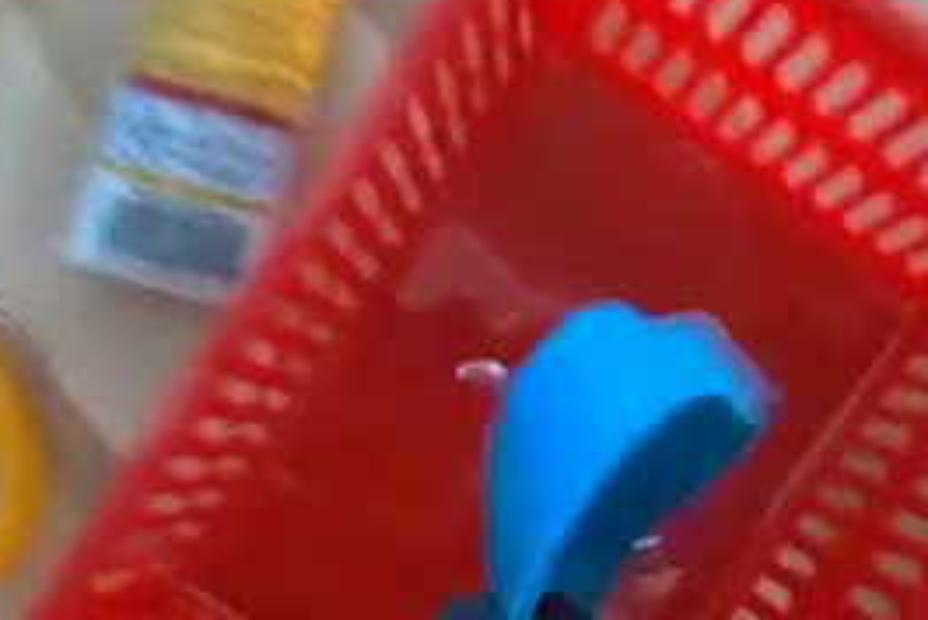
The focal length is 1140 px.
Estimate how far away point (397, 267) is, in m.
0.211
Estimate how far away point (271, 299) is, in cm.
16.2
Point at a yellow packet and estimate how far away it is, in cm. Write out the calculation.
Location: (211, 50)
Edge pixels: (144, 11), (328, 68)
Apparent size = √((328 − 144)² + (68 − 11)²) = 193 px
Physical size ≈ 3.2 cm
Depth = focal length × physical size ÷ apparent size = 1140 × 3.2 ÷ 193 = 18.9 cm
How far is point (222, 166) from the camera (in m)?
0.195
